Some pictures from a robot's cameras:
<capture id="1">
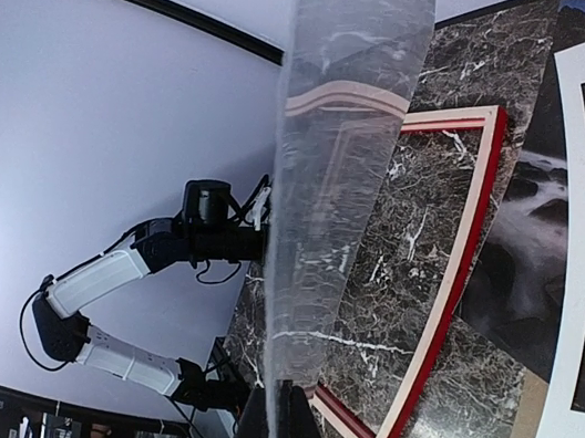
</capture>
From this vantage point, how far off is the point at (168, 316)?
0.857 m.
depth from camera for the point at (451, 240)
0.411 m.
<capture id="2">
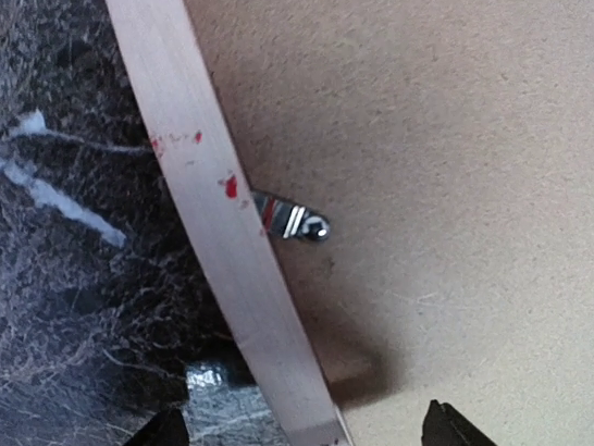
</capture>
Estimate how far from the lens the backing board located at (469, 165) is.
0.108 m.
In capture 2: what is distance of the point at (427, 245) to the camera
0.109 m.
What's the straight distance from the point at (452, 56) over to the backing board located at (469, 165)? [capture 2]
0.034 m.
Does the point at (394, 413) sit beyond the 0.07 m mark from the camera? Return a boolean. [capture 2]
True
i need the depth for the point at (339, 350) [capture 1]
0.522 m.
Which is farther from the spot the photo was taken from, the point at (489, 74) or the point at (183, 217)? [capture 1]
The point at (183, 217).
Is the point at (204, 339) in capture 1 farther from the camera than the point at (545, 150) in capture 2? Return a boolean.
True
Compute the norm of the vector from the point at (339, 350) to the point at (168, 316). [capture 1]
0.497 m.
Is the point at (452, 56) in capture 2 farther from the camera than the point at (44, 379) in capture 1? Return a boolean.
False
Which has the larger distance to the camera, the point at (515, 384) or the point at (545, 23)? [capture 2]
The point at (515, 384).
